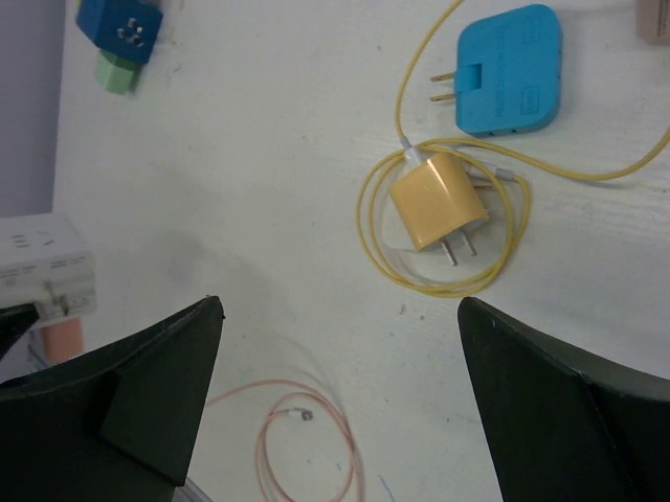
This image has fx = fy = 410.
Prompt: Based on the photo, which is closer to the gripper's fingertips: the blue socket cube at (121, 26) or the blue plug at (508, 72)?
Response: The blue plug

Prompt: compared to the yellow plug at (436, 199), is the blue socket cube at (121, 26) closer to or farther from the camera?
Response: Farther

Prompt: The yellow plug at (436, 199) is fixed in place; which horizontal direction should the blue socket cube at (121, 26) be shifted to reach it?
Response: Right

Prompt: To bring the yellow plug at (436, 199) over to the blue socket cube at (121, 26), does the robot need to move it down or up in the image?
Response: Up

